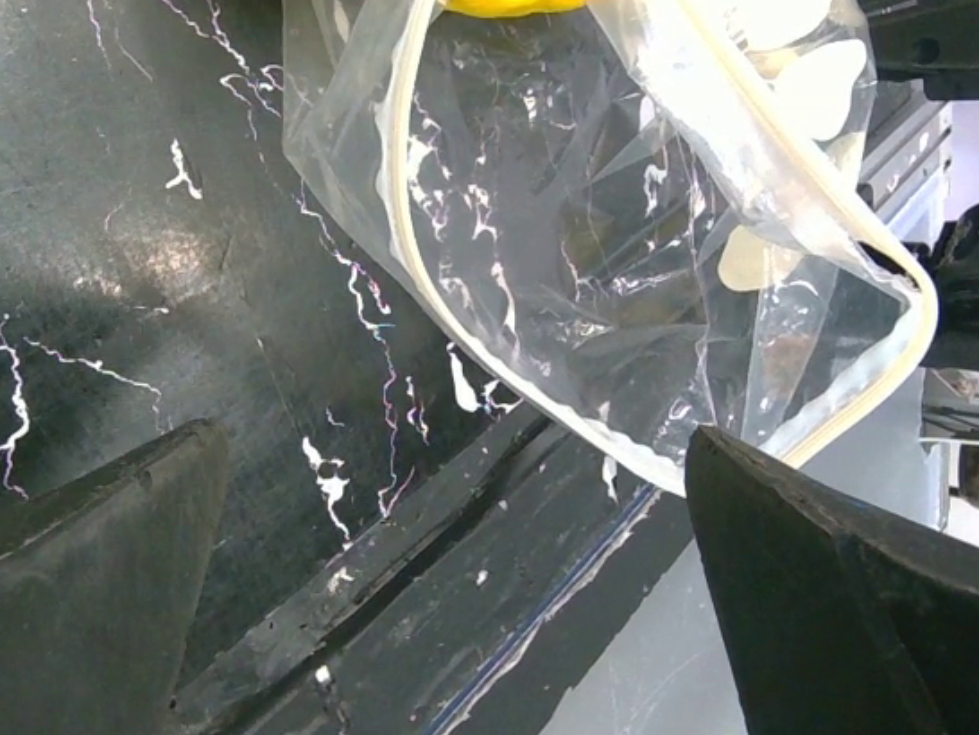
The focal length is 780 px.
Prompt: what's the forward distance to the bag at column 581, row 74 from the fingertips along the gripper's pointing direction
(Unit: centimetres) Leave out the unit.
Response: 20.1

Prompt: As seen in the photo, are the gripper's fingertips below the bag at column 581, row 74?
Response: yes

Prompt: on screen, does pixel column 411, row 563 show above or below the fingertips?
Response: below

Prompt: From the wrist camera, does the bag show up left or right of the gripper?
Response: right

